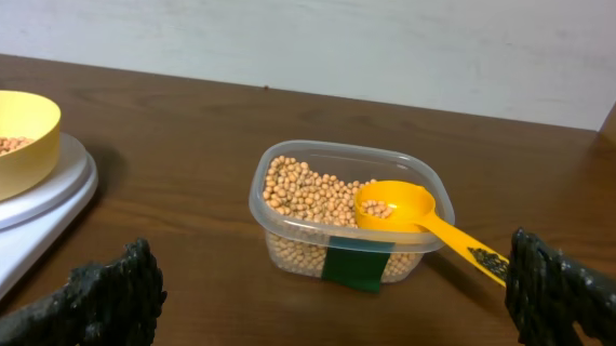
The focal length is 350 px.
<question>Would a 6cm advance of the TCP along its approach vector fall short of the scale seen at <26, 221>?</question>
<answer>yes</answer>
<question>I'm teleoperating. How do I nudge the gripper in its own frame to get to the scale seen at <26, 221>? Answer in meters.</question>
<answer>left: 0.229m / down: 0.089m / forward: 0.146m</answer>
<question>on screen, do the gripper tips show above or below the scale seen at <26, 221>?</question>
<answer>below</answer>
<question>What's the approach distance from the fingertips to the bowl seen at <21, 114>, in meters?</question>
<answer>0.218m</answer>
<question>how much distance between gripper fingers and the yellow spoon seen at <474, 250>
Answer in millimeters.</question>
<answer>168mm</answer>
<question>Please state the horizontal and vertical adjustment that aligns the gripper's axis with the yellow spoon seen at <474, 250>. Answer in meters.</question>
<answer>right: 0.098m / down: 0.083m</answer>
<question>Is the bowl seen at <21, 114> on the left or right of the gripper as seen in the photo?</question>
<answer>left</answer>
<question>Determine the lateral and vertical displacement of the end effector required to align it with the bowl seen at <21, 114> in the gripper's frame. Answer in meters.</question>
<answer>left: 0.269m / down: 0.027m</answer>
